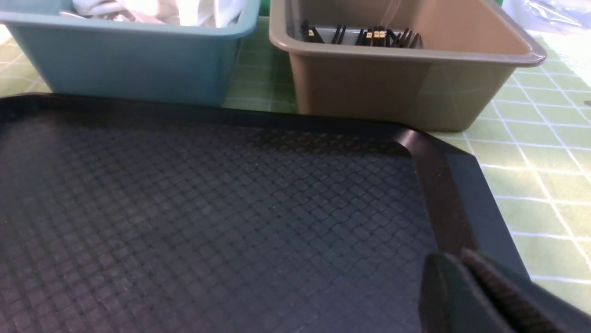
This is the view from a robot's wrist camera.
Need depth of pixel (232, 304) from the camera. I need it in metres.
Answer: 0.254 m or so.
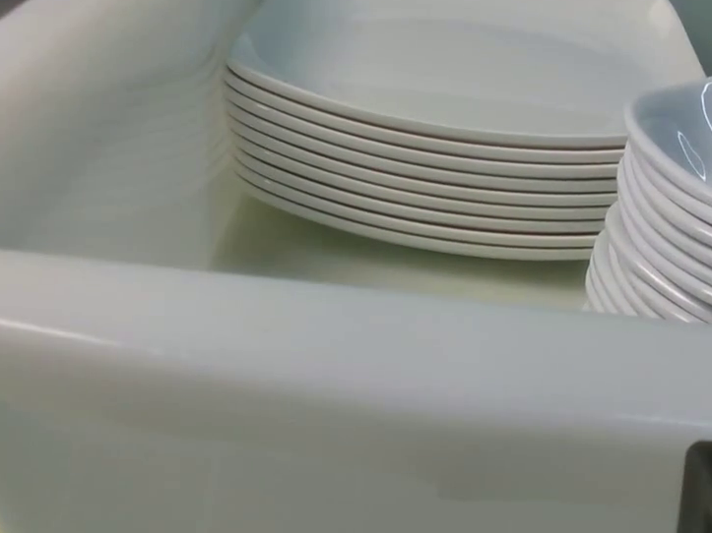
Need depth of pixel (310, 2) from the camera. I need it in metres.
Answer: 0.534 m or so.
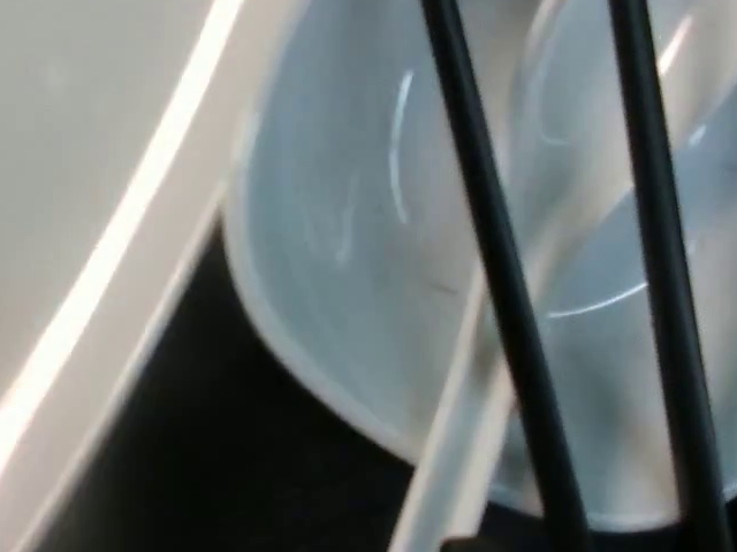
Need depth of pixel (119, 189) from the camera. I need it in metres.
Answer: 0.190 m or so.
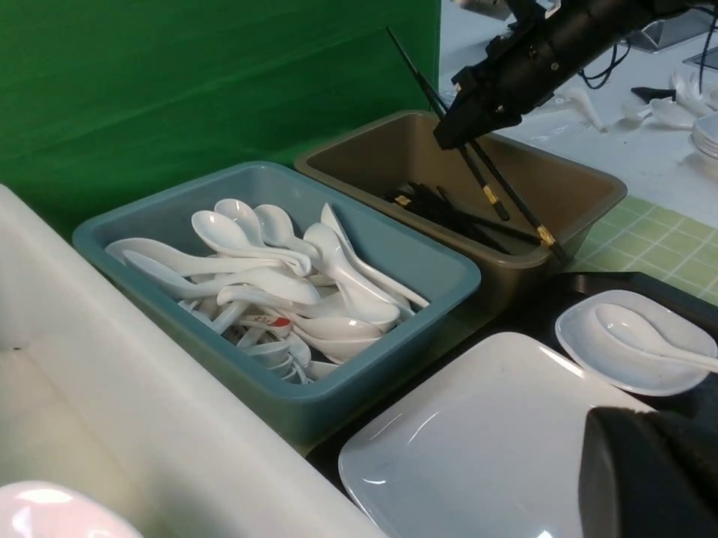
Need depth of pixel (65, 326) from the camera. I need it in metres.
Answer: 0.499 m or so.
